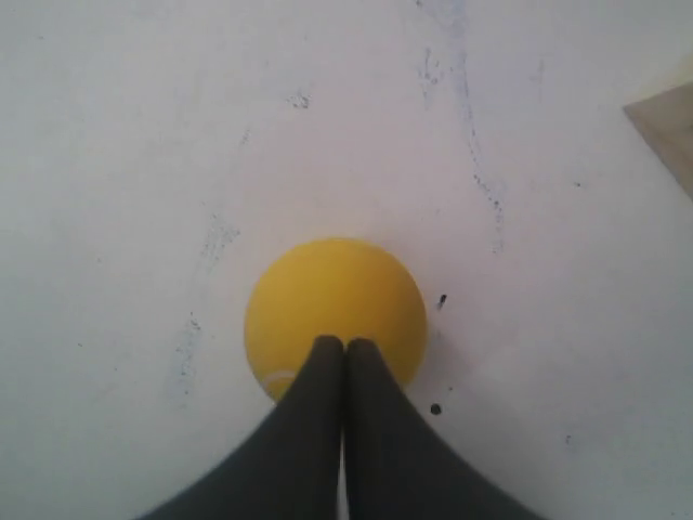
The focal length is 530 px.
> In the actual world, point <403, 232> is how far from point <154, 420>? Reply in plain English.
The segment joining point <403, 232> and point <154, 420> has a length of 11.9 cm.
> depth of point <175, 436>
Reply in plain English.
Measured from the camera, point <175, 436> is 20.6 cm away.
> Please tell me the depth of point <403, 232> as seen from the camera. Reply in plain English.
Point <403, 232> sits 19.9 cm from the camera.
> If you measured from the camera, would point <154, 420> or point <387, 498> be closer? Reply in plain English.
Of point <154, 420> and point <387, 498>, the one in front from the camera's view is point <387, 498>.
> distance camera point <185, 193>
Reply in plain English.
In this image, the depth of point <185, 193> is roughly 20.1 cm.
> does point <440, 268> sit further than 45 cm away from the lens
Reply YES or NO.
NO
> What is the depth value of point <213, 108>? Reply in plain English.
From where the picture was taken, point <213, 108> is about 20.0 cm away.
